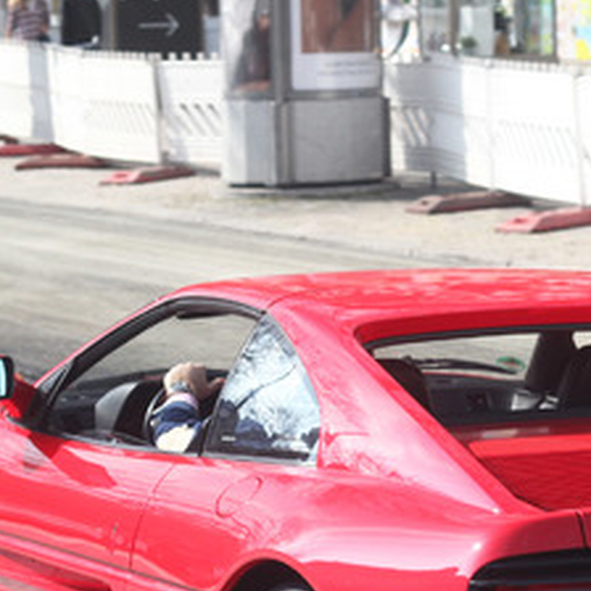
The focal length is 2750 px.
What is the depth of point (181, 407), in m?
6.273
